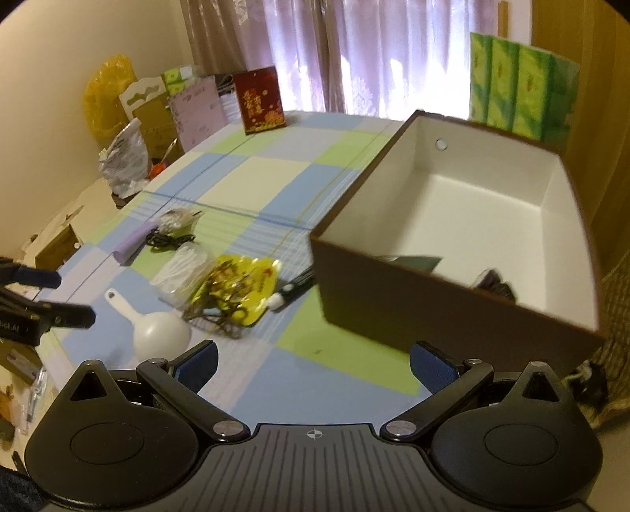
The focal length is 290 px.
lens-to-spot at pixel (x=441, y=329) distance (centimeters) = 21.4
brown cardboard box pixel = (x=432, y=310)
